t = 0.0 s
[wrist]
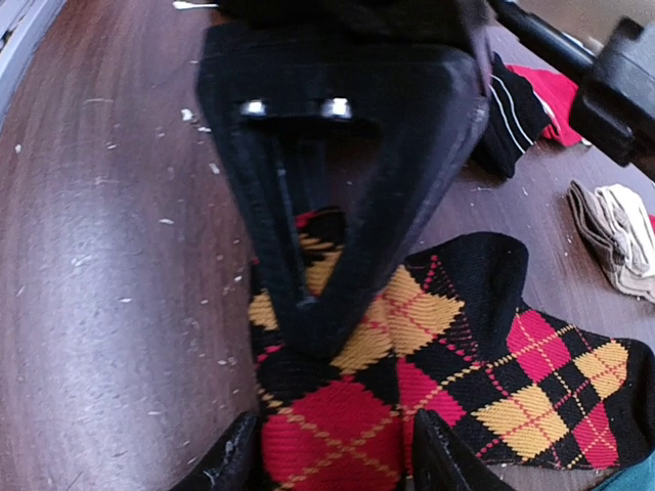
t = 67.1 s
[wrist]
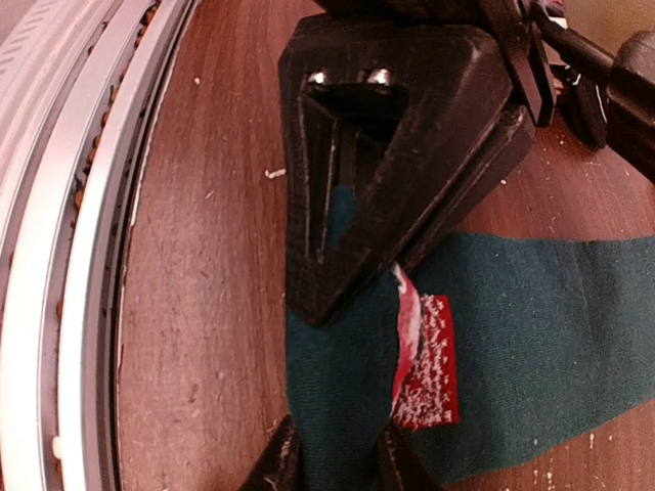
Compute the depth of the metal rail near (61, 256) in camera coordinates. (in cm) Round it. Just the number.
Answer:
10
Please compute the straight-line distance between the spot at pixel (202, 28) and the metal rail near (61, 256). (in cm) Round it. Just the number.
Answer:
14
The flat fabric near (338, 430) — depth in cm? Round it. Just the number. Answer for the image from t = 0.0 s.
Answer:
8
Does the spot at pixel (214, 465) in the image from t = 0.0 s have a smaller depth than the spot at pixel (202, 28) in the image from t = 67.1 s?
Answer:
yes
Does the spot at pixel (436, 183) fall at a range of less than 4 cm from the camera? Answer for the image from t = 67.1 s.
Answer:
no
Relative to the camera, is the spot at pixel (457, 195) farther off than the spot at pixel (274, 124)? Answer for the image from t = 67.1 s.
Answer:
no
